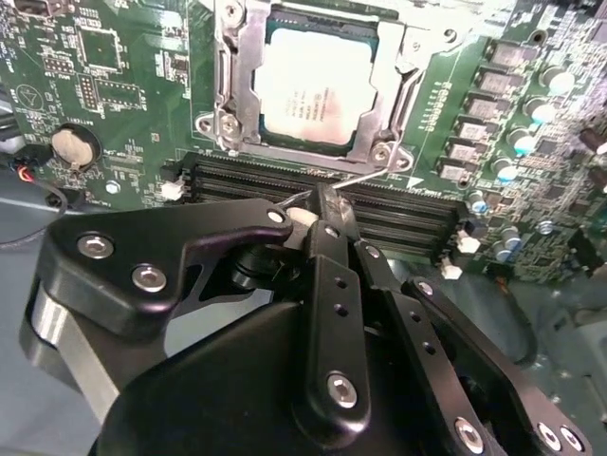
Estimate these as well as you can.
In this image, the depth of the socket at [237, 66] is roughly 15 cm.
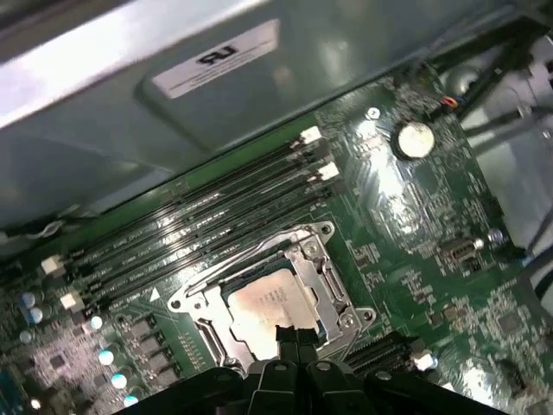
In this image, the depth of the point at [323, 260] is roughly 19 cm.
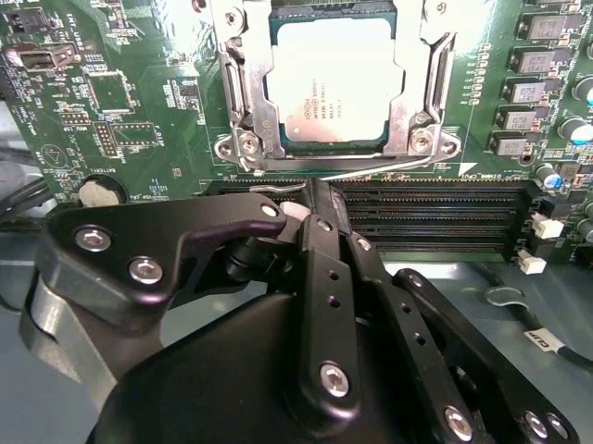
In this image, the depth of the green motherboard at [121, 102] is roughly 16 cm.
